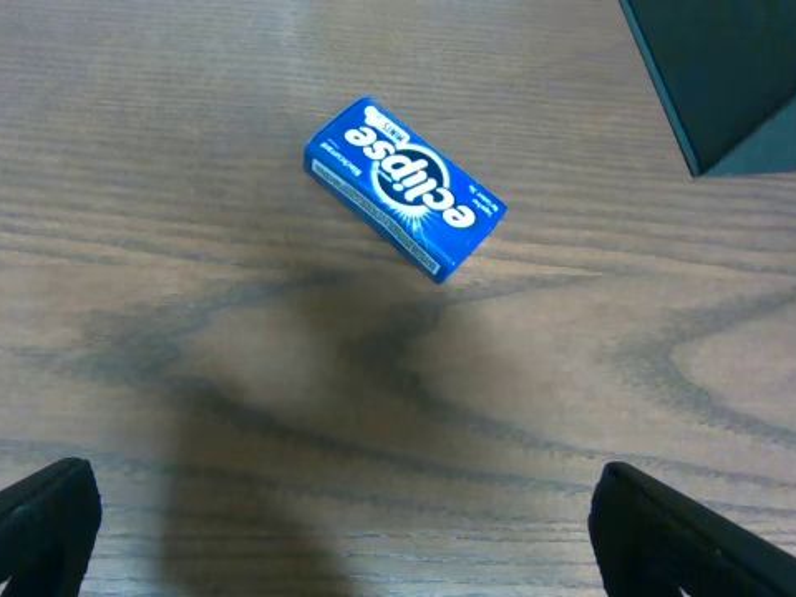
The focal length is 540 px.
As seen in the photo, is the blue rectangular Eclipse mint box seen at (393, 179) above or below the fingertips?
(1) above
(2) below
1
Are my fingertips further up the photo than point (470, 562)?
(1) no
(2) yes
2
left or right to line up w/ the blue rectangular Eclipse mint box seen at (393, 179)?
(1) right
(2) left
1
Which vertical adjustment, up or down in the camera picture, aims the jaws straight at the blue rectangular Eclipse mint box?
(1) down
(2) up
2
